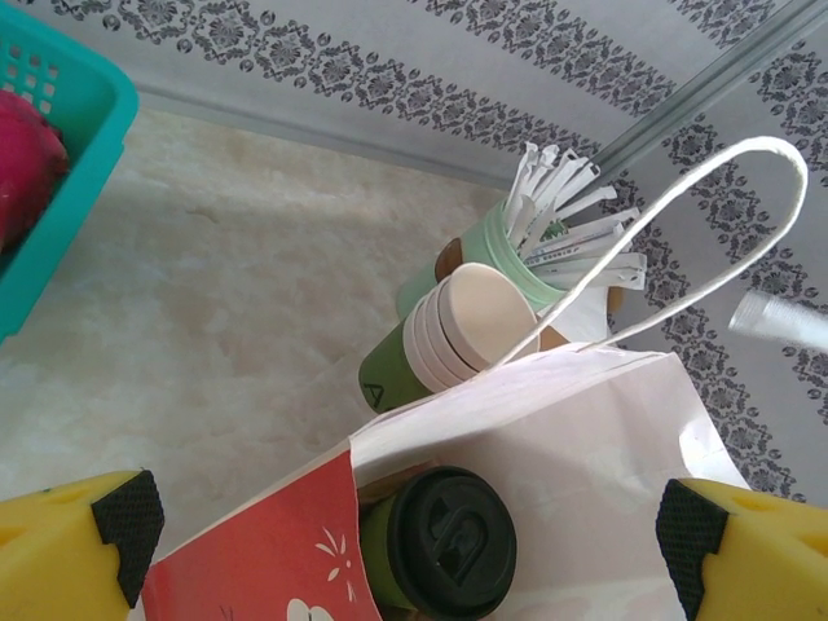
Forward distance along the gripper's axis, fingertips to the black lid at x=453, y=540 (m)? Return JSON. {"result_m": 0.138}
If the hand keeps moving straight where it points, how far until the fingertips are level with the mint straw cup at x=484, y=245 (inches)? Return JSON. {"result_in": 14.0}
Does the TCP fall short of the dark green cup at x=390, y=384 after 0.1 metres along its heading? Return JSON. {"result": true}
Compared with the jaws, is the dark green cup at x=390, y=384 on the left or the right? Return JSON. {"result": "left"}
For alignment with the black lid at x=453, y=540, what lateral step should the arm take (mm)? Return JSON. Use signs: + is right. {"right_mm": 26}
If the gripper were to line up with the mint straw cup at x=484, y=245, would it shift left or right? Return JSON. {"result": "right"}
